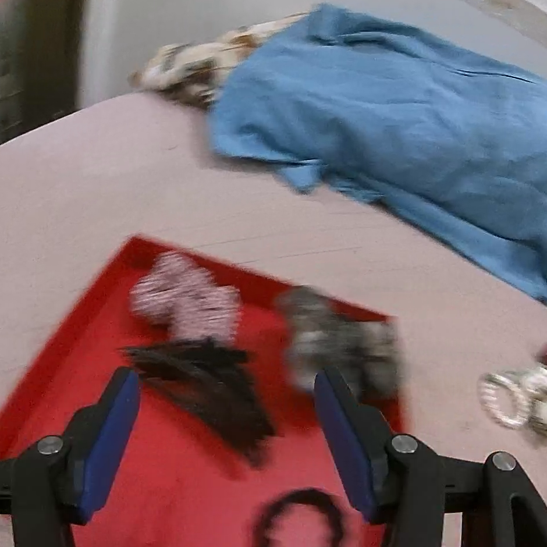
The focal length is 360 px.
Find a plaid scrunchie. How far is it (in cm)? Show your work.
Pixel: (182, 298)
Endpoints: (169, 334), (211, 274)
Size in pixels = √((211 − 169)² + (334 − 274)²) = 73 px
True size ≈ 5.6 cm
Depth = focal length × true size / size in pixels = 360 × 5.6 / 73 = 27.6 cm
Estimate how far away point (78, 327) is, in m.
0.234
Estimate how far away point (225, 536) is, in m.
0.162
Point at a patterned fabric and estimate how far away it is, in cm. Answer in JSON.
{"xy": [196, 60], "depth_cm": 64.0}
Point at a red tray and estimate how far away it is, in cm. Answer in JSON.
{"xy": [173, 508], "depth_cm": 16.9}
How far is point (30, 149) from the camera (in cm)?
47.9
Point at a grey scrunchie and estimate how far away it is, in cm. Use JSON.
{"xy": [338, 348], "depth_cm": 22.7}
